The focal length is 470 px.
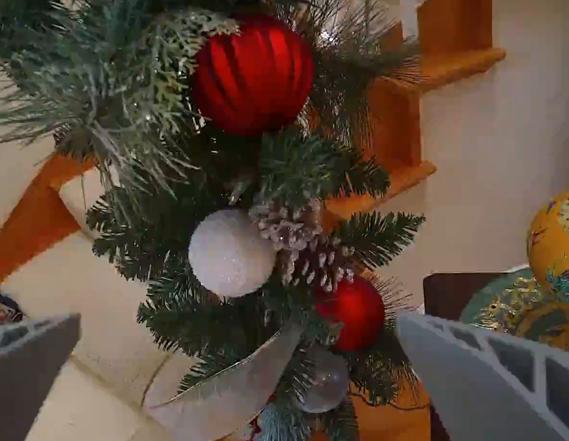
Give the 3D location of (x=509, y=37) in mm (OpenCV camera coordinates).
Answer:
(445, -353, 889)

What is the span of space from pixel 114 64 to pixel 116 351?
121.7 cm

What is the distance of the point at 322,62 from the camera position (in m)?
0.325

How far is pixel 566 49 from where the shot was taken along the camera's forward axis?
925 millimetres

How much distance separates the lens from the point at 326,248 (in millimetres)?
358

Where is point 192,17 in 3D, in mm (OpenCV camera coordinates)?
(-49, -110, 242)

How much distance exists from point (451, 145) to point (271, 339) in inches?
28.17

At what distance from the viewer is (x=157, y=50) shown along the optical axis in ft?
0.760

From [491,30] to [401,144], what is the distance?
0.905 feet

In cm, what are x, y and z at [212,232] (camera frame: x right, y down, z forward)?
(-5.3, 1.0, 34.7)

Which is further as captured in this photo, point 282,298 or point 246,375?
point 246,375

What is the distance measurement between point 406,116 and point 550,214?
23.65 inches

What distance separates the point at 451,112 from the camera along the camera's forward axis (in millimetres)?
939

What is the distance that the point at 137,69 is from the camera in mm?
229

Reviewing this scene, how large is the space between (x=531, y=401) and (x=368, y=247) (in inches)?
15.98

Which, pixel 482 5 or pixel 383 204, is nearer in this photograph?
pixel 482 5

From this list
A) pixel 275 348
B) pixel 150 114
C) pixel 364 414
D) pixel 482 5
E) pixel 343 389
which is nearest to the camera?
pixel 150 114

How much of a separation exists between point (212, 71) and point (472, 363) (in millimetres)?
217

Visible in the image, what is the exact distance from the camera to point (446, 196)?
1.042 meters

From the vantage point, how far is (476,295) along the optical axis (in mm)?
490

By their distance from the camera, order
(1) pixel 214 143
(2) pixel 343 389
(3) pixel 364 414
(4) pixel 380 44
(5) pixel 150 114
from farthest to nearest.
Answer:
1. (3) pixel 364 414
2. (2) pixel 343 389
3. (4) pixel 380 44
4. (1) pixel 214 143
5. (5) pixel 150 114

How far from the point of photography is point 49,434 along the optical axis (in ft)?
4.031

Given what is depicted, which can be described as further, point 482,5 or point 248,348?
point 482,5
